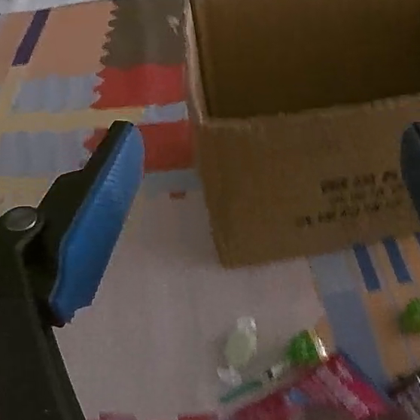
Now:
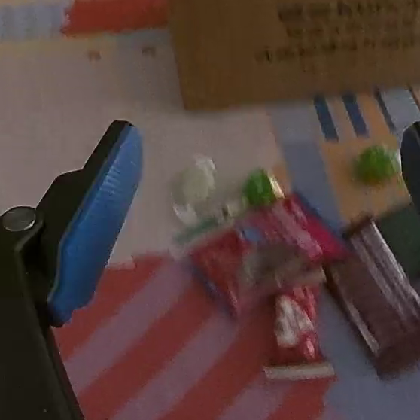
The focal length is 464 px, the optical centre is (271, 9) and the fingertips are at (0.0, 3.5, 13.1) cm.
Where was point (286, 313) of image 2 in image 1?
out of view
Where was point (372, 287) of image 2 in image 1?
out of view
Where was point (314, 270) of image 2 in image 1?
out of view
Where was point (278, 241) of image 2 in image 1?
[323, 401]
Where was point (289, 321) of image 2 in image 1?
out of view
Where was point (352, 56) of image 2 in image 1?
[396, 210]
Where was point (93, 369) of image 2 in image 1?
out of view
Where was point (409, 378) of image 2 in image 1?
out of view
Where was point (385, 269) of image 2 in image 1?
out of view
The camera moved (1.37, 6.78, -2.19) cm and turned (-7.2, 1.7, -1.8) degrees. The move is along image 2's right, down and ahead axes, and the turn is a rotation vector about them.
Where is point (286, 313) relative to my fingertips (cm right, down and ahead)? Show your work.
In image 1: out of view, so can't triangulate
Estimated depth ≈ 20.8 cm
Right of the camera ≈ 0.8 cm
Down from the camera ≈ 16.1 cm
Offset = (right, down, depth) − fingertips = (0.8, 16.1, 20.8) − (0.0, 3.5, 13.1) = (0.8, 12.6, 7.7) cm
Between the fingers? no
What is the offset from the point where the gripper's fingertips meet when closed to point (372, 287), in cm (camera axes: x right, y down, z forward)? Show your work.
In image 1: out of view, so can't triangulate
Estimated depth ≈ 22.0 cm
Right of the camera ≈ 5.6 cm
Down from the camera ≈ 15.4 cm
Offset = (right, down, depth) − fingertips = (5.6, 15.4, 22.0) − (0.0, 3.5, 13.1) = (5.6, 11.9, 8.9) cm
Between the fingers? no
